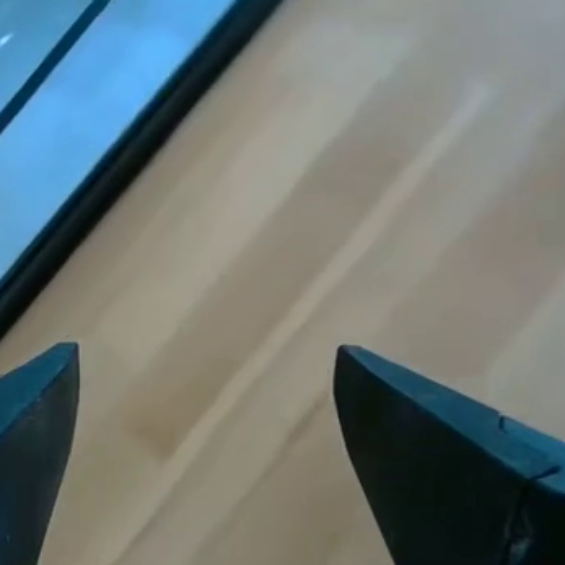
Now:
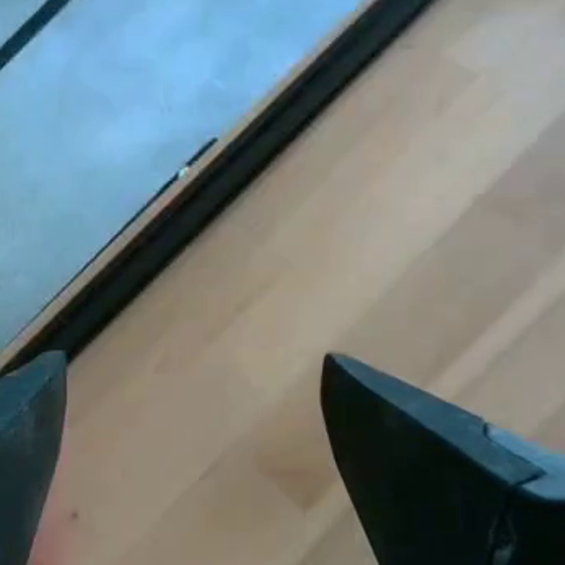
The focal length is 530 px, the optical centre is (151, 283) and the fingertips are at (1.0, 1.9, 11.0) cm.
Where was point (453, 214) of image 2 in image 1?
[277, 198]
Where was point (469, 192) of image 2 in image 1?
[289, 180]
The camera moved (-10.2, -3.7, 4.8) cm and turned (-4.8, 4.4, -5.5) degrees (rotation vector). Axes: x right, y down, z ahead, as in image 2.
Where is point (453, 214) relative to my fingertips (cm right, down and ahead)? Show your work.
Same point in image 1: (277, 198)
Lens distortion: small
Without the rotation = (277, 198) rotated by (4.8, -4.4, 5.5) degrees = (246, 164)
Disparity in x = 246 − 453 = -207 px
Pixels from centre = 246 − 151 = 95 px
Depth = (focal length × move right − pixels from centre × move ahead) / disparity = (530 × (-10.2) − 95 × 4.8) / (-207) = (-5406 − 456) / (-207) = -5862 / (-207) = 28.3 cm
Right of the camera ≈ 16.3 cm
Down from the camera ≈ -3.8 cm
From the fingertips = (right, down, depth) − fingertips = (16.3, -3.8, 28.3) − (1.0, 1.9, 11.0) = (15.3, -5.7, 17.3) cm
If I closed now, would that point be between the fingertips? no
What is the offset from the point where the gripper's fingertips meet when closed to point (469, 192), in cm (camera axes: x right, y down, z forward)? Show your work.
Same point in image 1: (289, 180)
Lens distortion: small
Without the rotation = (289, 180) rotated by (4.8, -4.4, 5.5) degrees = (260, 147)
Disparity in x = 260 − 469 = -209 px
Pixels from centre = 260 − 151 = 109 px
Depth = (focal length × move right − pixels from centre × move ahead) / disparity = (530 × (-10.2) − 109 × 4.8) / (-209) = (-5406 − 523.2) / (-209) = -5929.2 / (-209) = 28.4 cm
Right of the camera ≈ 17.3 cm
Down from the camera ≈ -4.9 cm
From the fingertips = (right, down, depth) − fingertips = (17.3, -4.9, 28.4) − (1.0, 1.9, 11.0) = (16.3, -6.8, 17.4) cm
If I closed now, would that point be between the fingertips? no
